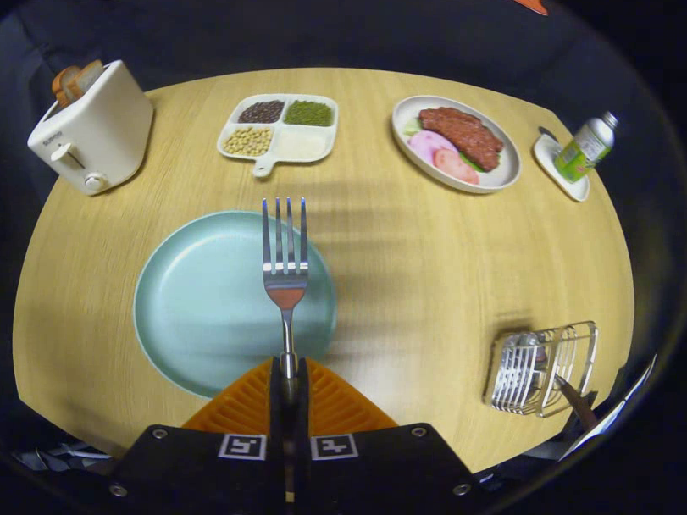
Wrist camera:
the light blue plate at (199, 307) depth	257mm
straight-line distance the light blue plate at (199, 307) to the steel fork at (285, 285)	161mm
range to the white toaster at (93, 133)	192mm
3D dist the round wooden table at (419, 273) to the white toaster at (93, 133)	428mm
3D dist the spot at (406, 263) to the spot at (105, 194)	453mm
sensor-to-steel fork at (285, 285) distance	153mm
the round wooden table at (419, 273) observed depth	300mm
